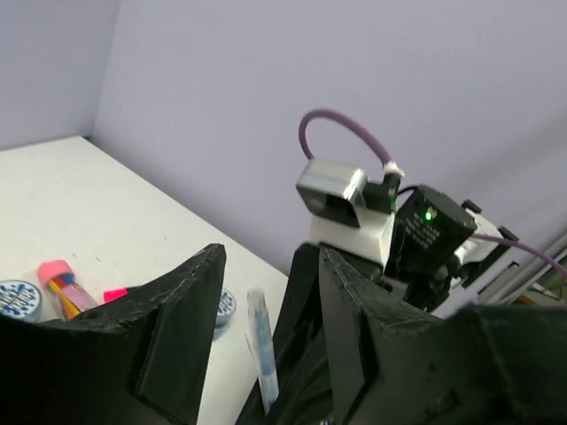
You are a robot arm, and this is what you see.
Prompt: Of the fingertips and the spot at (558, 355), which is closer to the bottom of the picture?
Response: the spot at (558, 355)

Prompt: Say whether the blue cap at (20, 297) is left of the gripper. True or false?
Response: true

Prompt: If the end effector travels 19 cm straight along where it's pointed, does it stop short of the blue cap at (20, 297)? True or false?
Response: false

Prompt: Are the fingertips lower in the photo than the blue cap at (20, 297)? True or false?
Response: false

